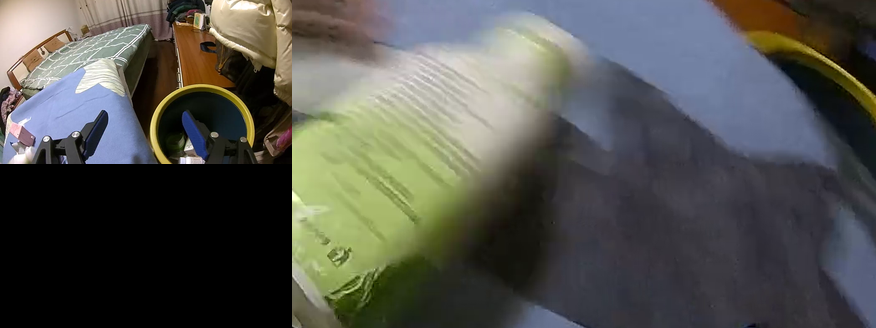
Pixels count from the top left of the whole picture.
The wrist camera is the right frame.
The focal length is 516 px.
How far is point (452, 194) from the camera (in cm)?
12.3
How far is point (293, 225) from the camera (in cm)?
9.8
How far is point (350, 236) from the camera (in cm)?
10.3
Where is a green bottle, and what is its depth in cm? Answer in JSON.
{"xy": [405, 168], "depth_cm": 11.8}
